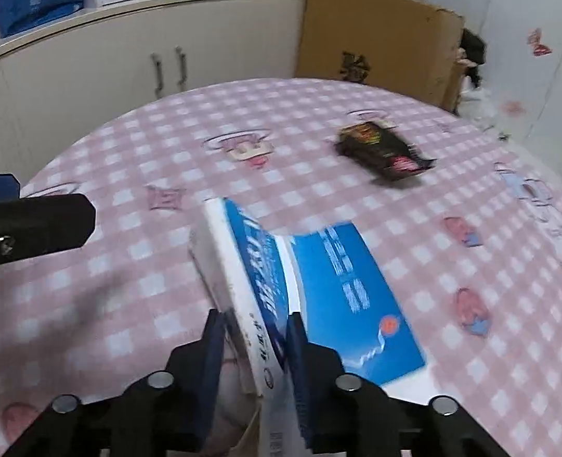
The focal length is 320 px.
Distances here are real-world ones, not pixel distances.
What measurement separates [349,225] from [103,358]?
136mm

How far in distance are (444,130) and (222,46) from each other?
68.6 cm

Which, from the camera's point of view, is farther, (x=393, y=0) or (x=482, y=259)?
(x=393, y=0)

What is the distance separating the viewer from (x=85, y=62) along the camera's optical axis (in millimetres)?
512

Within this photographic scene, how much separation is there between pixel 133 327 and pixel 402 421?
11.6 centimetres

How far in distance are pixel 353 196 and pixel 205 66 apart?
28.97 inches

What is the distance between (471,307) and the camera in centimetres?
15.8

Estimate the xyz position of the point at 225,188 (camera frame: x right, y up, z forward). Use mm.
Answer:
(-35, 25, 200)

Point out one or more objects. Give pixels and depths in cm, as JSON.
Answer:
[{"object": "blue-and-white box", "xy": [337, 284], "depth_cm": 14.0}]

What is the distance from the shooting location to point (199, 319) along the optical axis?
13.7 centimetres

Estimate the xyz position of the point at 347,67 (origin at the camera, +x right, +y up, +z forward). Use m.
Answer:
(0.213, 0.501, 0.904)

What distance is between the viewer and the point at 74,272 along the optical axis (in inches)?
5.63

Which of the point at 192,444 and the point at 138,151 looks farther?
the point at 138,151

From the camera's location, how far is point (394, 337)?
0.119 m

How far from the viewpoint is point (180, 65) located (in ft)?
2.322

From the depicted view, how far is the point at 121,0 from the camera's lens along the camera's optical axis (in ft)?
1.838

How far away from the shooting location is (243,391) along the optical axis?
115 mm

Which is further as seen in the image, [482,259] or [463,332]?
[482,259]
